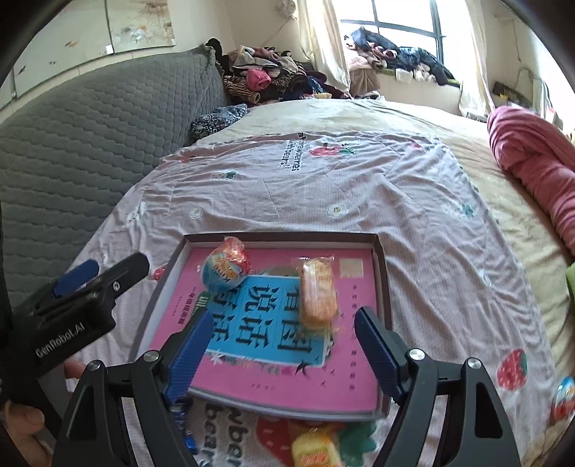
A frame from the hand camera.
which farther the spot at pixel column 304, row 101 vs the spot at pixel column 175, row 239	The spot at pixel column 304, row 101
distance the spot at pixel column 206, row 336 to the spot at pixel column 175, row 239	33.6 centimetres
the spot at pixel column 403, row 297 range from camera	24.4 centimetres
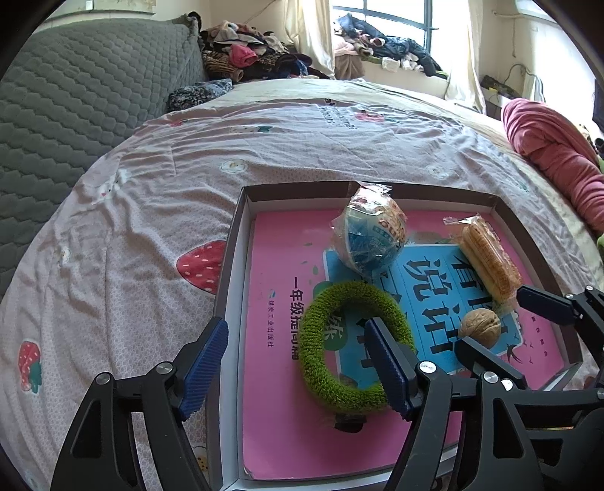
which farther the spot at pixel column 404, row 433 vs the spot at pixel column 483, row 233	The spot at pixel column 483, row 233
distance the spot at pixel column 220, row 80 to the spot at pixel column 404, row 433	136.2 centimetres
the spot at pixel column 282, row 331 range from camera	14.6 centimetres
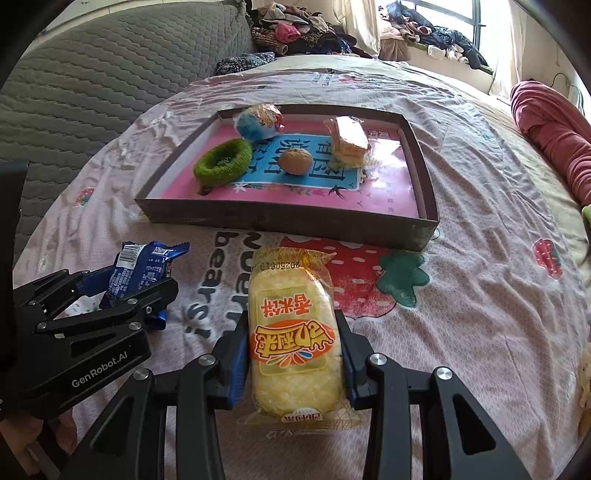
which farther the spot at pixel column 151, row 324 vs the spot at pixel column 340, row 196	The spot at pixel column 340, row 196
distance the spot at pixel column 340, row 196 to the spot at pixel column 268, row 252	11.4 centimetres
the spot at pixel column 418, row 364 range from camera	11.3 centimetres
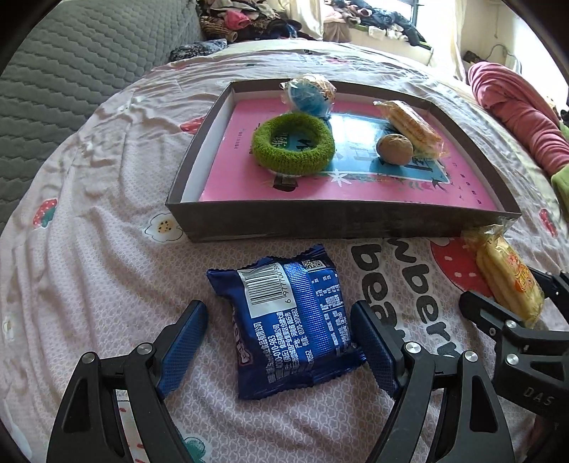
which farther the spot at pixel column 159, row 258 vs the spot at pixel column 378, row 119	The spot at pixel column 378, row 119
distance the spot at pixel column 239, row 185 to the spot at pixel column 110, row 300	12.5 centimetres
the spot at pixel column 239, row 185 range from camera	16.1 centimetres
